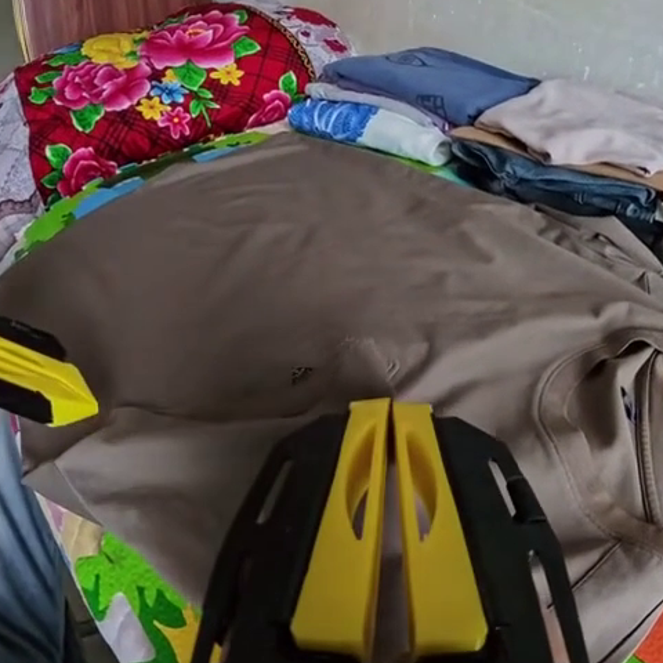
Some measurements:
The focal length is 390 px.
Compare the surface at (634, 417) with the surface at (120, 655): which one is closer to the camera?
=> the surface at (120, 655)
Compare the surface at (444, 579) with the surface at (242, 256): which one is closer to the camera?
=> the surface at (444, 579)
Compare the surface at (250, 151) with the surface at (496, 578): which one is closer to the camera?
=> the surface at (496, 578)
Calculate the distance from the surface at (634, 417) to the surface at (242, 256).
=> 472mm
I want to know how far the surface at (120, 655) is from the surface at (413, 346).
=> 328mm
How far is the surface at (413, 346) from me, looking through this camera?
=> 334mm
